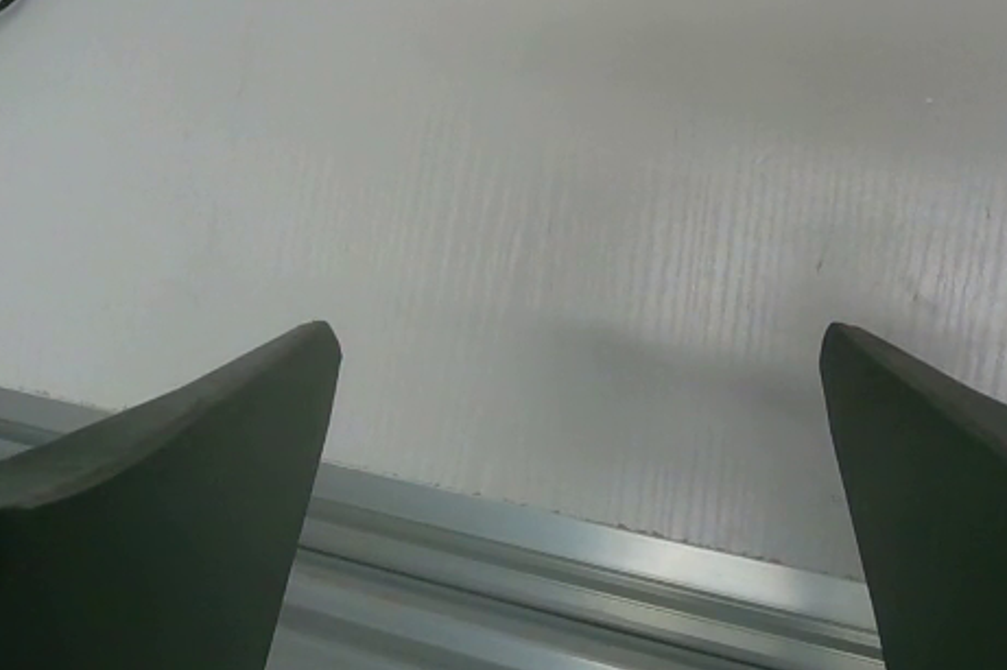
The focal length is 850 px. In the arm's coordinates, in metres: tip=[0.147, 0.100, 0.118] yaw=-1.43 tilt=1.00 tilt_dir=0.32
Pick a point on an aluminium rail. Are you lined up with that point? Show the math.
Aluminium rail: at (534, 594)
Where the gripper would land if lowered straight down: (672, 343)
Offset right in the picture ≈ -0.045 m
Offset up in the picture ≈ -0.078 m
Picture right, in the arm's axes = (cos(yaw), sin(yaw)) = (cos(-1.43), sin(-1.43)) = (0.140, -0.990)
Picture up, in the arm's axes = (-sin(yaw), cos(yaw)) = (0.990, 0.140)
Move = offset right * picture right + offset up * picture up = -0.045 * (0.140, -0.990) + (-0.078) * (0.990, 0.140) = (-0.084, 0.034) m
New position = tip + move = (0.147, 0.100) + (-0.084, 0.034) = (0.063, 0.134) m
Distance to move = sqrt((-0.084)^2 + 0.034^2) = 0.091 m
Lined up (within 0.02 m)? 0.091 >= 0.02, so no
